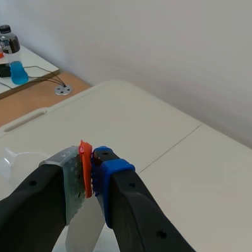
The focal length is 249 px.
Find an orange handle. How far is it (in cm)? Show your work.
Pixel: (86, 166)
Opposite edges: (84, 142), (85, 197)
Size in the image = sqrt((85 - 84)**2 + (197 - 142)**2) = 55 px
Real size ~ 2.8 cm
Depth = focal length * real size / size in the image = 249 * 2.8 / 55 = 12.7 cm
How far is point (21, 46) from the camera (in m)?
1.294
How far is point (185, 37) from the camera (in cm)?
61.0
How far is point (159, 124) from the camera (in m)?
0.525
